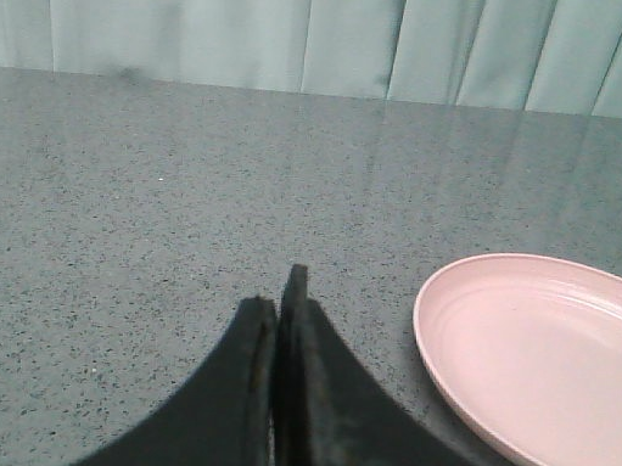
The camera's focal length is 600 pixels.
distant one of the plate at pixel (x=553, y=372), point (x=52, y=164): Point (x=52, y=164).
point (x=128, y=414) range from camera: 31.4cm.
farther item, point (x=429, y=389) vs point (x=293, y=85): Point (x=293, y=85).
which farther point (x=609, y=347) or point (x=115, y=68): Point (x=115, y=68).
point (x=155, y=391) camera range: 32.9cm.
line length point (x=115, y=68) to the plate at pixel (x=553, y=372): 62.5cm.
